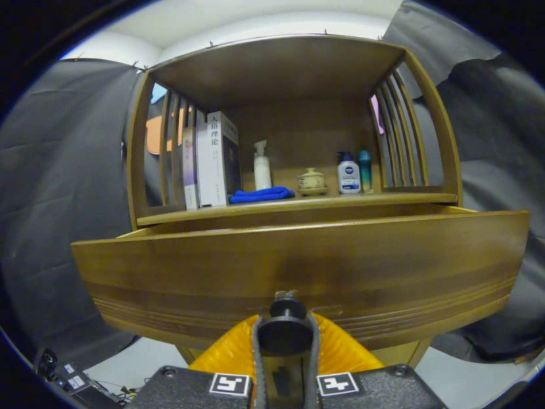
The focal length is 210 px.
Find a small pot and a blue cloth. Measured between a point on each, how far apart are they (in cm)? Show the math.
Small pot: at (311, 180), depth ≈ 50.7 cm
Blue cloth: at (279, 192), depth ≈ 45.5 cm
Gap across the image ≈ 9.0 cm
Depth gap = 50.7 - 45.5 = 5.2 cm
Total distance = √(gap across the image² + depth gap²) = √(9.0² + 5.2²) = 10.4 cm
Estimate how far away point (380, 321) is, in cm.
15.1
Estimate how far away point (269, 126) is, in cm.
55.5
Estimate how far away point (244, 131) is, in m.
0.562
